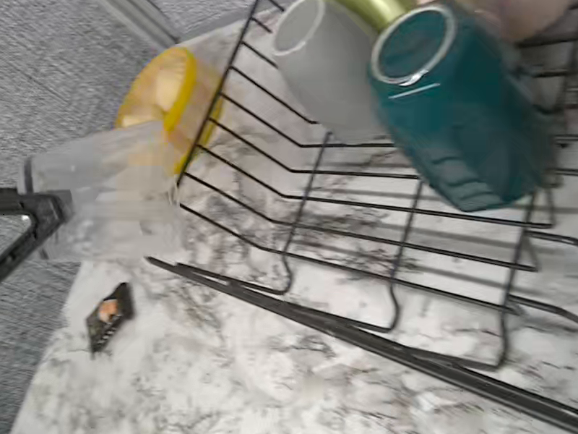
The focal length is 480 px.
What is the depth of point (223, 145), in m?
0.630
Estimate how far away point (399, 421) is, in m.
0.330
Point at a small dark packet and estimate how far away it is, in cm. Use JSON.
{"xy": [109, 313], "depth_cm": 62.6}
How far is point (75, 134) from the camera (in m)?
0.821
